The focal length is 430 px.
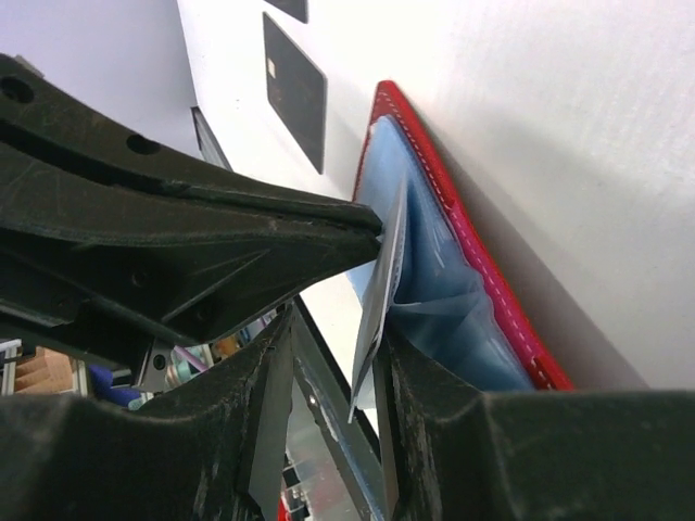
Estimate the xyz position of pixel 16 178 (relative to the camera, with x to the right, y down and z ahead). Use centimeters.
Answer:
(-8.2, -2.1, 10.4)

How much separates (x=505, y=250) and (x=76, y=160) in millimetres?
121

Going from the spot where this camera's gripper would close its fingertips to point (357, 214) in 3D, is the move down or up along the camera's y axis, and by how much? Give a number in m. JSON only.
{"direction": "up", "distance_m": 0.036}

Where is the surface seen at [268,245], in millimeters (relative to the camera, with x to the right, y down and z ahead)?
(-26, -5, 135)

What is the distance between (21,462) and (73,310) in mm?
109

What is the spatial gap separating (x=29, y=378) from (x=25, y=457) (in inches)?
101.57

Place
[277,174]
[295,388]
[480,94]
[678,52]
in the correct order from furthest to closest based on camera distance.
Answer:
1. [295,388]
2. [277,174]
3. [480,94]
4. [678,52]

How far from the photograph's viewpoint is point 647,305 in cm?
8.2

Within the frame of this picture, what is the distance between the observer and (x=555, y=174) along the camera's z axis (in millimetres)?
93

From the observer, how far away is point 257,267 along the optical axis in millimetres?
146

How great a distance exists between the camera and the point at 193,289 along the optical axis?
14.4 cm

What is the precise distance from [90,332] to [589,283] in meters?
0.15

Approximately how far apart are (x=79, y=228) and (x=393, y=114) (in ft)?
0.32

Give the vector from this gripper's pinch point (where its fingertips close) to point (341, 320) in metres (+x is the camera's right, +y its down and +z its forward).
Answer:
(0.000, 0.017, 0.119)

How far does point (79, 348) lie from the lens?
0.455 ft

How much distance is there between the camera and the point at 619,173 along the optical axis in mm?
80

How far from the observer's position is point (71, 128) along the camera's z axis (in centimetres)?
12.0

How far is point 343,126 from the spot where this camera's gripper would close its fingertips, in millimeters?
86

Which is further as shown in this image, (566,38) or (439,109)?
(439,109)

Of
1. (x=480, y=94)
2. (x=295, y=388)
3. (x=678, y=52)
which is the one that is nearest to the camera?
(x=678, y=52)

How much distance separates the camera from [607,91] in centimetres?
7.7

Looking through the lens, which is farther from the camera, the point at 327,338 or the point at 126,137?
the point at 327,338

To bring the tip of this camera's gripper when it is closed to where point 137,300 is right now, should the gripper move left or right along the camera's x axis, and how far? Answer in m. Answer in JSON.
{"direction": "left", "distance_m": 0.064}

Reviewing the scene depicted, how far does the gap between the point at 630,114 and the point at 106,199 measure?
0.12 m

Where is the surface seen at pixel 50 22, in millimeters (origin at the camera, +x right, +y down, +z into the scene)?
(-356, -286, 500)

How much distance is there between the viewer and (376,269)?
0.15 meters

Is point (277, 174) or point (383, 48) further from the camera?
point (277, 174)
